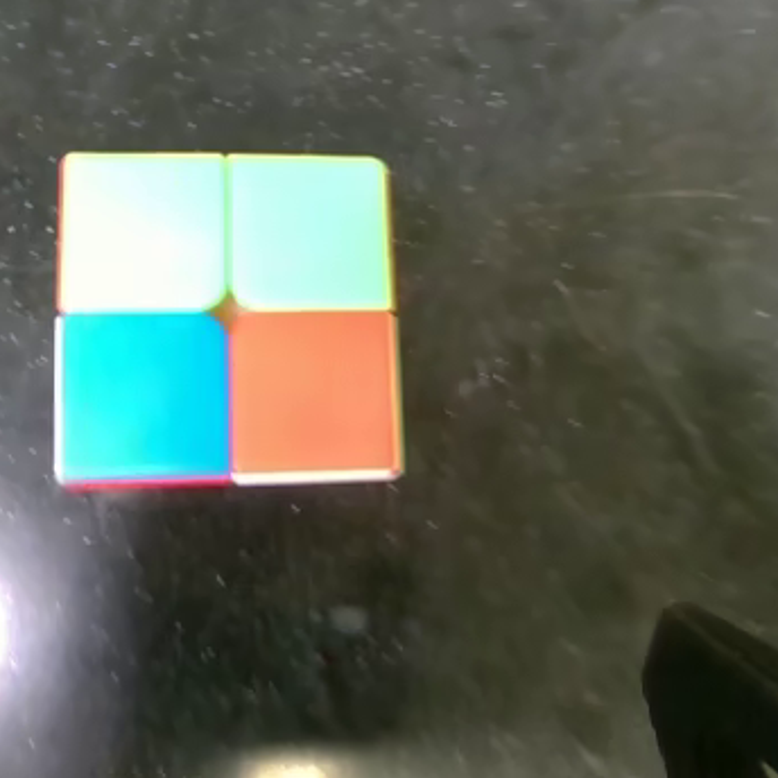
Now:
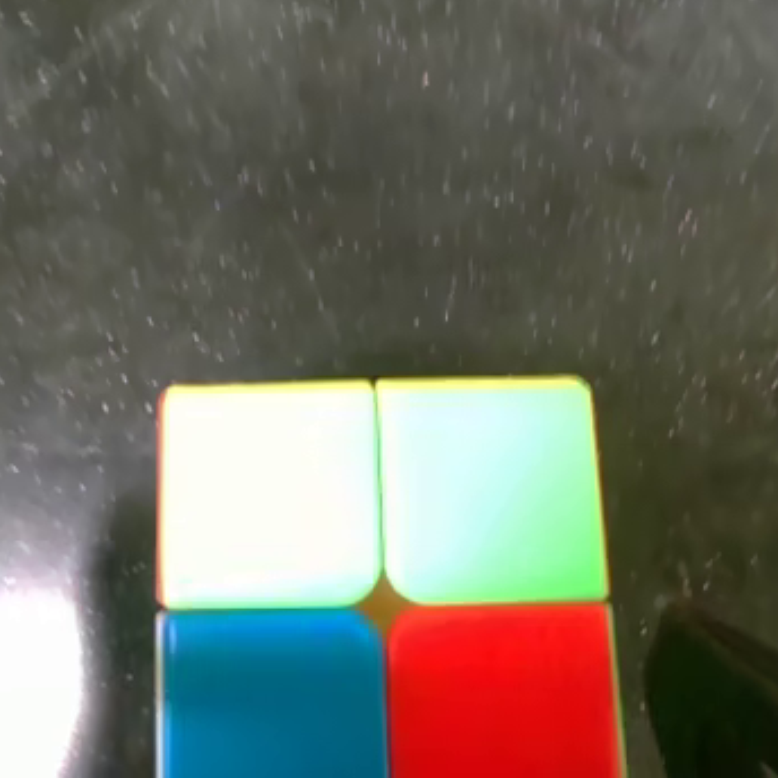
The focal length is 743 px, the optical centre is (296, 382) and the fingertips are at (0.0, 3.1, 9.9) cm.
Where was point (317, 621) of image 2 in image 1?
[178, 322]
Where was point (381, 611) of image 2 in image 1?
[225, 317]
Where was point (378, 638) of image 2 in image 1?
[223, 334]
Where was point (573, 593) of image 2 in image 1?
[366, 304]
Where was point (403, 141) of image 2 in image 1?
[270, 19]
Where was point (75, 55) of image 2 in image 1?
out of view
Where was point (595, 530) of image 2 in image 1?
[383, 263]
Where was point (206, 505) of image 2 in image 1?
[96, 236]
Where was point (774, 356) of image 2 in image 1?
[556, 206]
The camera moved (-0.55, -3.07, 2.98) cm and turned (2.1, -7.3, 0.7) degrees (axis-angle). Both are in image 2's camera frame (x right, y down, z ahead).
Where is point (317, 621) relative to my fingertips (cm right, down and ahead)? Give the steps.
In image 1: (178, 322)
Lens distortion: small
Corrected for the turn = (178, 322) rotated by (-2.1, 7.3, -0.7) degrees = (273, 351)
Shift in y = 351 - 621 = -270 px
Pixels from centre = 351 - 382 = -31 px
Depth = (focal length * move down - pixels from centre * move ahead) / shift = (743 * (-3.07) - (-31) * 2.98) / (-270) = (-2281.01 - (-92.38)) / (-270) = -2188.63 / (-270) = 8.1 cm
Right of the camera = (x - centre x) * depth / focal length = (317 - 296) * 8.1 / 743 = 0.2 cm
Down from the camera = (y - centre y) * depth / focal length = (621 - 382) * 8.1 / 743 = 2.6 cm
Offset = (right, down, depth) - fingertips = (0.2, 2.6, 8.1) - (0.0, 3.1, 9.9) = (0.2, -0.5, -1.8) cm
Between the fingers? maybe
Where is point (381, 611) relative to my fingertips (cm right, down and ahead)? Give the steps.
In image 1: (225, 317)
Lens distortion: small
Corrected for the turn = (225, 317) rotated by (-2.1, 7.3, -0.7) degrees = (319, 345)
Shift in y = 345 - 611 = -266 px
Pixels from centre = 345 - 382 = -37 px
Depth = (focal length * move down - pixels from centre * move ahead) / shift = (743 * (-3.07) - (-37) * 2.98) / (-266) = (-2281.01 - (-110.26)) / (-266) = -2170.75 / (-266) = 8.2 cm
Right of the camera = (x - centre x) * depth / focal length = (381 - 296) * 8.2 / 743 = 0.9 cm
Down from the camera = (y - centre y) * depth / focal length = (611 - 382) * 8.2 / 743 = 2.5 cm
Offset = (right, down, depth) - fingertips = (0.9, 2.5, 8.2) - (0.0, 3.1, 9.9) = (0.9, -0.6, -1.7) cm
Between the fingers? maybe
